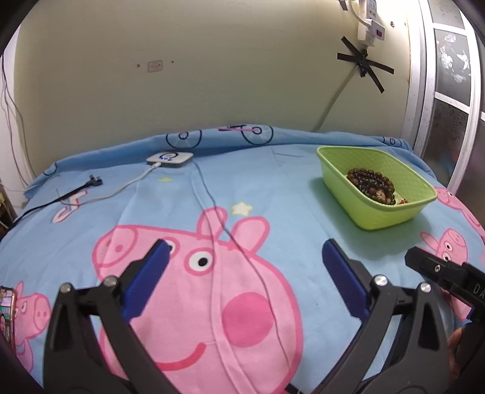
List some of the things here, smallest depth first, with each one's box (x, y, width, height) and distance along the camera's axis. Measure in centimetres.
green plastic basket: [317, 146, 120, 84]; 17.5 cm
white electronic device: [146, 152, 47, 15]; 35.1 cm

